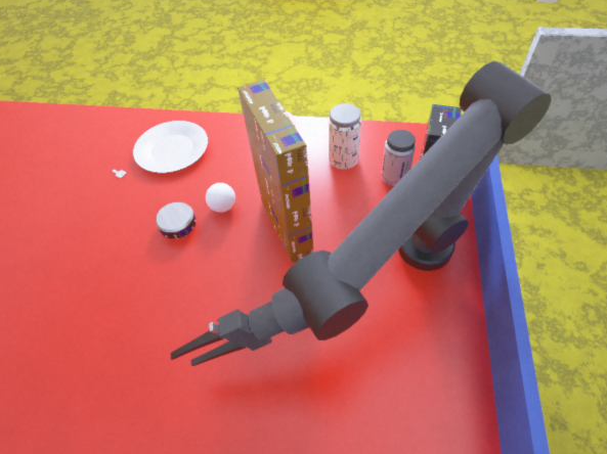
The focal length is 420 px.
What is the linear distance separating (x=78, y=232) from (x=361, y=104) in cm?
173.7

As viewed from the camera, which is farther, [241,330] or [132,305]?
[132,305]

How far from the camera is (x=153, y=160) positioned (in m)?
1.109

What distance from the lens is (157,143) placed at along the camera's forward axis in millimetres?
1147

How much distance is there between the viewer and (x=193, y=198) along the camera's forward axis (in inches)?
40.58

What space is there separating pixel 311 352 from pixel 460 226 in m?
0.365

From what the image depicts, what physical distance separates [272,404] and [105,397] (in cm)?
30.1

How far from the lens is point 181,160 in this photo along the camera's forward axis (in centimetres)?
110.6

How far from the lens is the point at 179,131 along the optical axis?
3.824ft

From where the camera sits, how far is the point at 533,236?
177.9cm

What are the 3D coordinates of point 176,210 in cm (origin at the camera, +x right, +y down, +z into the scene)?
(-28.8, -3.8, 96.7)

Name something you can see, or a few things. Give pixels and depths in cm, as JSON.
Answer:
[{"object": "ball", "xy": [220, 197], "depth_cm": 95.1}, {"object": "plate", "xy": [170, 146], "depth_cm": 113.7}, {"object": "jar", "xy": [397, 155], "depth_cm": 93.3}, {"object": "can", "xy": [175, 220], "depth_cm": 95.0}]

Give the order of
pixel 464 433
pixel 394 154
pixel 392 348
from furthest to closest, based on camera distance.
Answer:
1. pixel 394 154
2. pixel 392 348
3. pixel 464 433

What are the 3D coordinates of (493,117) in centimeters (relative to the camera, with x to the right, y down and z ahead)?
(27.7, -16.0, 61.2)

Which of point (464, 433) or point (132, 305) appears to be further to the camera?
point (132, 305)

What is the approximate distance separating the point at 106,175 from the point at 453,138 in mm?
866

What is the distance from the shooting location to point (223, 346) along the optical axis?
2.270 feet

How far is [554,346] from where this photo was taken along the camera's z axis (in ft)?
4.939
